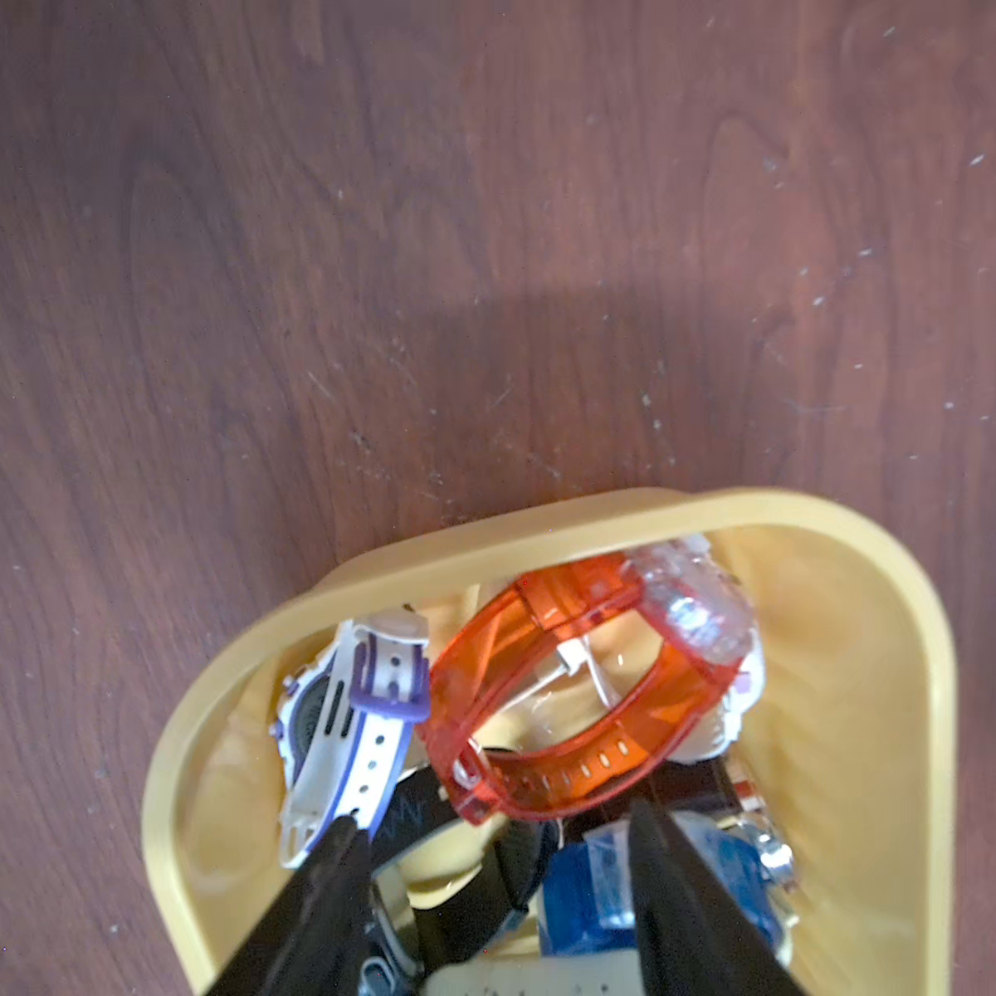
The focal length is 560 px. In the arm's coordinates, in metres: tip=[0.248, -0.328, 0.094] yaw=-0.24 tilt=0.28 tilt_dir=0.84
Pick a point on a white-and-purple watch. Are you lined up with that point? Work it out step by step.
White-and-purple watch: pixel (355, 732)
Spot straight below the gripper: (486, 698)
Gap right in the image ≈ -0.029 m
Gap up in the image ≈ -0.002 m
Image right, in the arm's axes = (cos(yaw), sin(yaw)) = (cos(-0.24), sin(-0.24)) = (0.971, -0.238)
Image up, in the arm's axes = (-sin(yaw), cos(yaw)) = (0.238, 0.971)
Move = gap right × image right + gap up × image up = -0.029 × (0.971, -0.238) + (-0.002) × (0.238, 0.971) = (-0.029, 0.005) m
Goal = tip + move = (0.248, -0.328) + (-0.029, 0.005) = (0.219, -0.323) m
Length of the move = √((-0.029)² + 0.005²) = 0.029 m
Lined up (within 0.02 m)? 0.029 ≥ 0.02, so no
